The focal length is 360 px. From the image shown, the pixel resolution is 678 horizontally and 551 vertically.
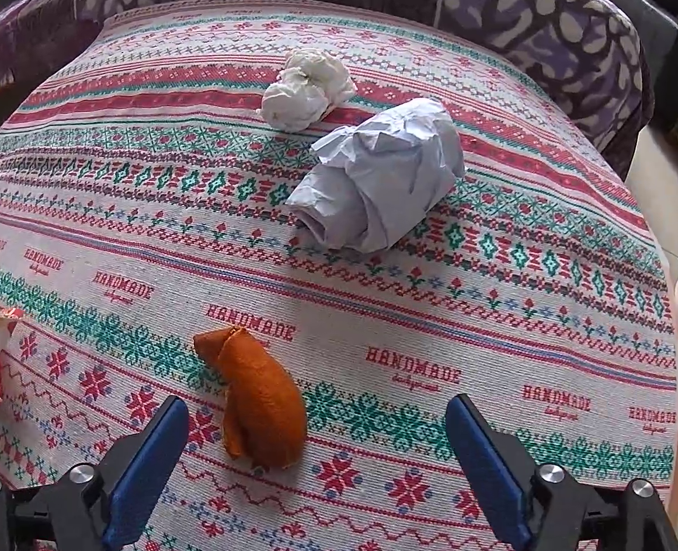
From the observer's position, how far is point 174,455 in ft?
0.306

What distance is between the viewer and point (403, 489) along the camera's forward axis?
0.115m

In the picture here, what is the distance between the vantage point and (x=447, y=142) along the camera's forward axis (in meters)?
0.152

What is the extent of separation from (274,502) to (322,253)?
4.14 inches

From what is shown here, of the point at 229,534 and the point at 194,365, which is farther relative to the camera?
the point at 194,365

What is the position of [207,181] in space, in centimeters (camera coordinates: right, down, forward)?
(-7.0, -5.1, 18.0)

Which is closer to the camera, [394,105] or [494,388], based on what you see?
[494,388]

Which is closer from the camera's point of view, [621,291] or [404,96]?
[621,291]

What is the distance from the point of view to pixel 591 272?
0.530 feet

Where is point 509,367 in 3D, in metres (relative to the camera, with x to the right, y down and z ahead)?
(0.073, 0.038, 0.138)

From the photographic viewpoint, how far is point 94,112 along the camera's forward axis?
0.216 meters

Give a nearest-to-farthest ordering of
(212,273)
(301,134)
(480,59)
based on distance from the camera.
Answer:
(212,273) < (301,134) < (480,59)

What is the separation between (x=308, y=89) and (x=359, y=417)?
159 mm

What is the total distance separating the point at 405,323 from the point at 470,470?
69 mm

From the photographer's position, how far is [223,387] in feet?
0.430

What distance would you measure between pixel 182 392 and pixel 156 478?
0.170ft

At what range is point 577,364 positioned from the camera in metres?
0.137

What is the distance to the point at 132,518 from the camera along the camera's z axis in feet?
0.200

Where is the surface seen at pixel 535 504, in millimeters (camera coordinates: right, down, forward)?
(47, 51, 62)

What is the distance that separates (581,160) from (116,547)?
315mm

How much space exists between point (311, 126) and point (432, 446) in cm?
17.7

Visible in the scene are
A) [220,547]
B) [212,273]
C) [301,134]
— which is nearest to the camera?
[220,547]

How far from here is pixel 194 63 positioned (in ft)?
0.735
